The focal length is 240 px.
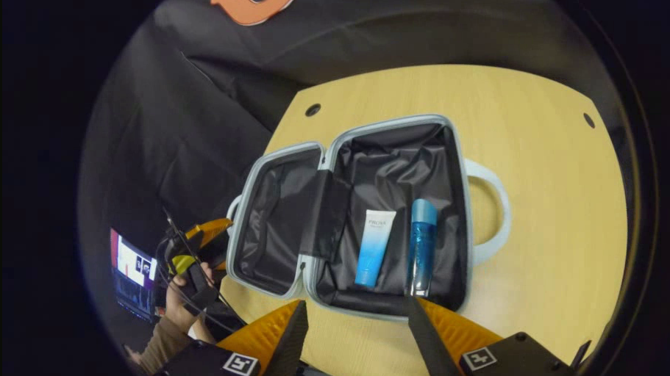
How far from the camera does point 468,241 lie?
9.10 inches

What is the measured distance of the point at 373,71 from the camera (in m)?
0.662

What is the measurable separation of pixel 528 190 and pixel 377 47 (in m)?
0.579

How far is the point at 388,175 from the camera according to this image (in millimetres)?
406

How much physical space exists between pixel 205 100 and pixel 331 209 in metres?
0.822

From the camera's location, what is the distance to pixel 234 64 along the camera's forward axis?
72.7 centimetres

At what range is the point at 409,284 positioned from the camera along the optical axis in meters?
0.275

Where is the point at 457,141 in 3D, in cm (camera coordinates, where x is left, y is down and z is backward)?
(-17.1, -7.9, -29.1)

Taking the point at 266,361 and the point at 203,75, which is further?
the point at 203,75

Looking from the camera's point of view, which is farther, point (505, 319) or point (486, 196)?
point (486, 196)

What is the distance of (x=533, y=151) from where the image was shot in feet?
0.939

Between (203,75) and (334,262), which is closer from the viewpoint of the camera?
(334,262)

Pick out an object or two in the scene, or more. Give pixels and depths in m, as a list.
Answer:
- open suitcase (355, 210): 0.409 m
- blue bottle (421, 247): 0.285 m
- white-and-blue tube (373, 247): 0.340 m
- wooden table (546, 232): 0.227 m

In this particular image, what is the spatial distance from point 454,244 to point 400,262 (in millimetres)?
88

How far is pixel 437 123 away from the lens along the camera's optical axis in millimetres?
344

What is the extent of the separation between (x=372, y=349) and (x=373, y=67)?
0.816 metres

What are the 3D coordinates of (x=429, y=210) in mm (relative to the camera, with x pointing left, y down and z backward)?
(-132, 34, -305)

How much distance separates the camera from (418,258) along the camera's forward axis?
0.919ft
